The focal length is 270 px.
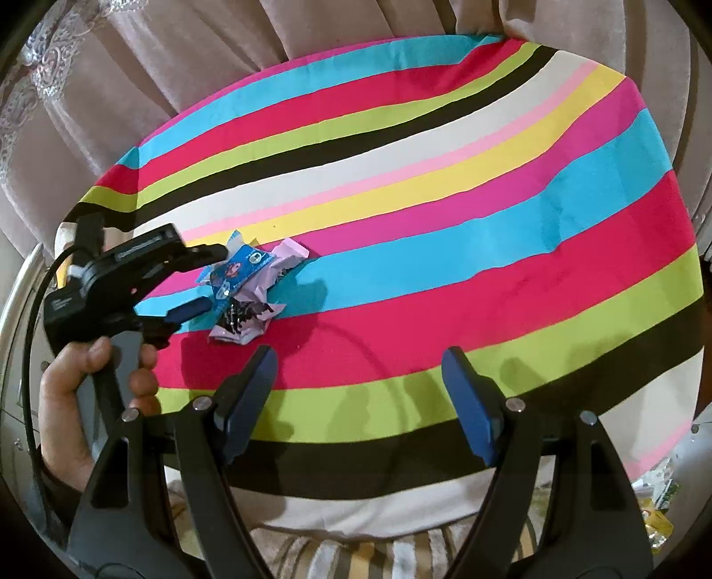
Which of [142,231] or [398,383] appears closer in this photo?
[398,383]

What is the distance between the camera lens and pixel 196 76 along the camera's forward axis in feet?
1.138

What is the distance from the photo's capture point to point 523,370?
16.0 centimetres

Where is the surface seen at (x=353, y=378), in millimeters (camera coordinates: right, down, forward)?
(-5, 73, 191)

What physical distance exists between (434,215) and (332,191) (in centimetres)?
13.4

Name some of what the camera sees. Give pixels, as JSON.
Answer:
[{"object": "striped cushion", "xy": [378, 552]}]

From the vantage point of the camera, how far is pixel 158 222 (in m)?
0.383

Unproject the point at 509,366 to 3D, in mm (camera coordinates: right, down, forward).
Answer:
(104, 62, 165)

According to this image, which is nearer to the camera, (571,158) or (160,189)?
(571,158)

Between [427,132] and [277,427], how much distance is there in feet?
1.241

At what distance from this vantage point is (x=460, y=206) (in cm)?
26.1

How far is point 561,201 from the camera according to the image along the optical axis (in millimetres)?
196

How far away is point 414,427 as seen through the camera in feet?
0.520

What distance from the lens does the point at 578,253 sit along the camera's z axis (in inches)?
7.16

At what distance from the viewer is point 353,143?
0.364 metres

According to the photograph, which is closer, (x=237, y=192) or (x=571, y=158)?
(x=571, y=158)

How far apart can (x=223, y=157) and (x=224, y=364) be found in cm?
34.7

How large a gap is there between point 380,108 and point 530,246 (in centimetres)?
30.7
